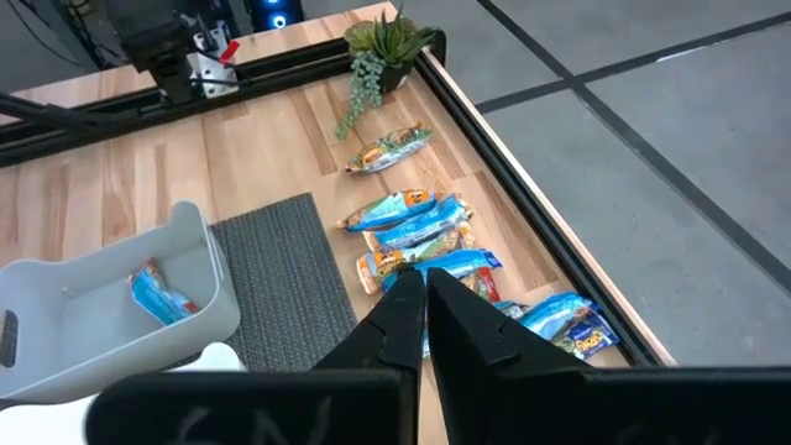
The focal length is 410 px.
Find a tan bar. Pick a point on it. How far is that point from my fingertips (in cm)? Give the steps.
Where the fingertips would meet: at (432, 289), depth ~ 10.9 cm
Tan bar: at (388, 147), depth ~ 53.5 cm
Forward = object depth - fingertip depth = 53.5 - 10.9 = 42.6 cm
Right of the fingertips ~ -1.6 cm
Down from the fingertips ~ -11.6 cm
Distance = sqrt(forward**2 + right**2 + down**2) = sqrt(42.6**2 + (-1.6)**2 + (-11.6)**2) = 44.2 cm
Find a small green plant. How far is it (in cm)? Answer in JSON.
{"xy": [383, 45], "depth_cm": 56.3}
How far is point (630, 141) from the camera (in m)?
1.682
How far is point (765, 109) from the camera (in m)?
1.763
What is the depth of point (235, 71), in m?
0.636
